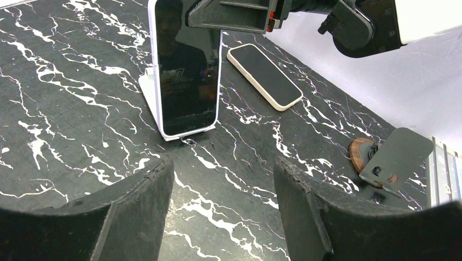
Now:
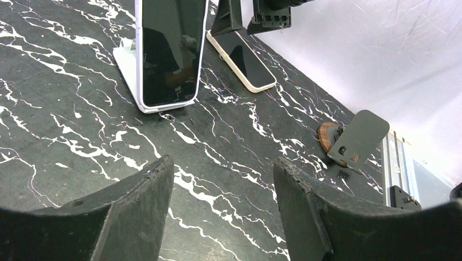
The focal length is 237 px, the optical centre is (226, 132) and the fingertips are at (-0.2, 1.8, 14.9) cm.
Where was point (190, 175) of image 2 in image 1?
[210, 202]
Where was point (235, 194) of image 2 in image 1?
[255, 222]
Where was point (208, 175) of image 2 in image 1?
[228, 201]
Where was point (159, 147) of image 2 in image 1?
[180, 173]
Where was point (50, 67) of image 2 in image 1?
[83, 99]
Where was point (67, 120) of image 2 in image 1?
[96, 150]
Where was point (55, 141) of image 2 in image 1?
[85, 171]
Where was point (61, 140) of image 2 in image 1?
[90, 169]
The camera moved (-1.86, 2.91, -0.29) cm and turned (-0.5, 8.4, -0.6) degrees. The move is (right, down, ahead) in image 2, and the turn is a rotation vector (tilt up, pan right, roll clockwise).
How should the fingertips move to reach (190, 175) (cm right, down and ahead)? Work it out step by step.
Match in image 1: (210, 202)
Lens distortion: small
Corrected for the turn = (210, 202) rotated by (0.5, -8.4, 0.6) degrees = (174, 201)
Parallax in y = 201 - 175 = 26 px
Pixels from centre = 201 - 132 = 69 px
Depth = (focal length * move down - pixels from centre * move ahead) / parallax = (237 * 2.91 - 69 * (-0.29)) / 26 = (689.67 - (-20.01)) / 26 = 709.68 / 26 = 27.3 cm
Right of the camera = (x - centre x) * depth / focal length = (190 - 226) * 27.3 / 237 = -4.1 cm
Down from the camera = (y - centre y) * depth / focal length = (175 - 132) * 27.3 / 237 = 5.0 cm
Offset = (right, down, depth) - fingertips = (-4.1, 5.0, 27.3) - (-0.2, 1.8, 14.9) = (-3.9, 3.2, 12.4) cm
Between the fingers? no
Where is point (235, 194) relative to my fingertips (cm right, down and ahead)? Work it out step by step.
Match in image 1: (255, 222)
Lens distortion: small
Corrected for the turn = (255, 222) rotated by (0.5, -8.4, 0.6) degrees = (219, 219)
Parallax in y = 219 - 194 = 25 px
Pixels from centre = 219 - 132 = 87 px
Depth = (focal length * move down - pixels from centre * move ahead) / parallax = (237 * 2.91 - 87 * (-0.29)) / 25 = (689.67 - (-25.23)) / 25 = 714.9 / 25 = 28.6 cm
Right of the camera = (x - centre x) * depth / focal length = (235 - 226) * 28.6 / 237 = 1.1 cm
Down from the camera = (y - centre y) * depth / focal length = (194 - 132) * 28.6 / 237 = 7.5 cm
Offset = (right, down, depth) - fingertips = (1.1, 7.5, 28.6) - (-0.2, 1.8, 14.9) = (1.3, 5.7, 13.7) cm
Between the fingers? no
